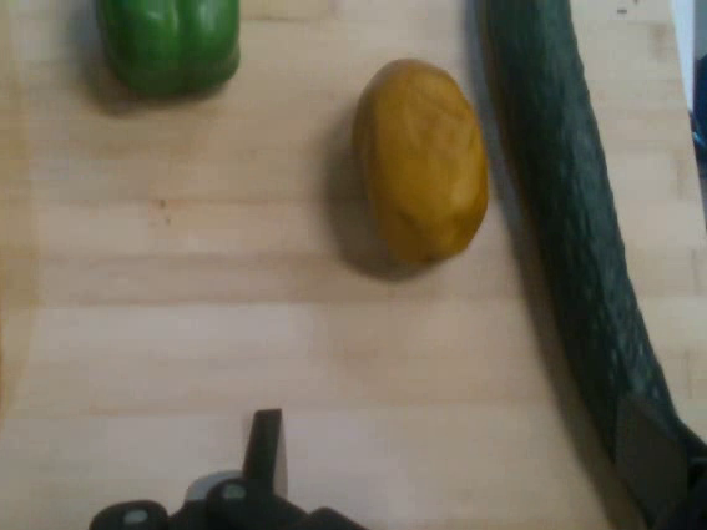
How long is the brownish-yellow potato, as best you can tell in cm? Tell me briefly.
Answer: 9.2 cm, roughly.
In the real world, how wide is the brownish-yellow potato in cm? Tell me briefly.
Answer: Somewhere near 5.3 cm.
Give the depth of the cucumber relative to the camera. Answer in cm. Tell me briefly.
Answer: I'd estimate 33.7 cm.
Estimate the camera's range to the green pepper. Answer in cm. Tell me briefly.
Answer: Approximately 32.3 cm.
